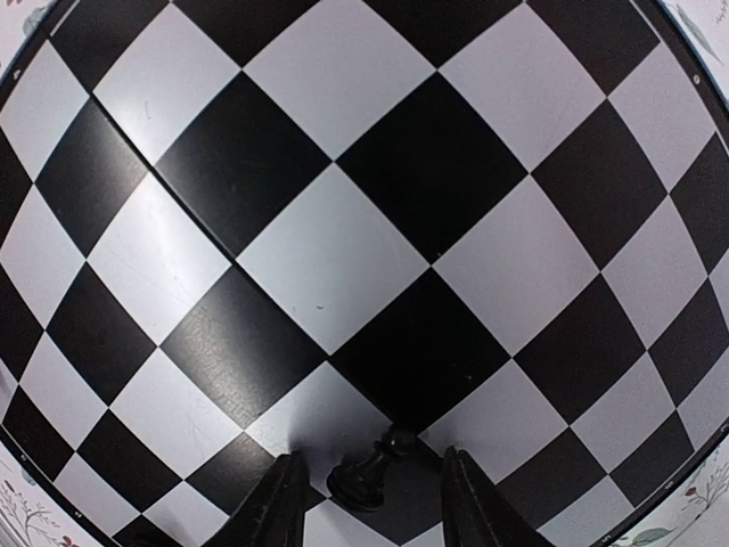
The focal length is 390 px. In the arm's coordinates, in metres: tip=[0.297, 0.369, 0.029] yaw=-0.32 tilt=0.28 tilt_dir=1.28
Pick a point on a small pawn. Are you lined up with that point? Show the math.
Small pawn: pixel (355, 483)
Going straight down, the gripper lands at: (371, 469)
Gap right in the picture ≈ -0.003 m
Gap up in the picture ≈ -0.002 m
Picture right, in the arm's axes = (cos(yaw), sin(yaw)) = (cos(-0.32), sin(-0.32)) = (0.949, -0.315)
Picture up, in the arm's axes = (-sin(yaw), cos(yaw)) = (0.315, 0.949)
Move = gap right × picture right + gap up × picture up = -0.003 × (0.949, -0.315) + (-0.002) × (0.315, 0.949) = (-0.003, -0.001) m
Goal = tip + move = (0.297, 0.369) + (-0.003, -0.001) = (0.294, 0.368) m
Length of the move = √((-0.003)² + (-0.001)²) = 0.003 m
Lined up (within 0.02 m)? 0.003 < 0.02, so yes
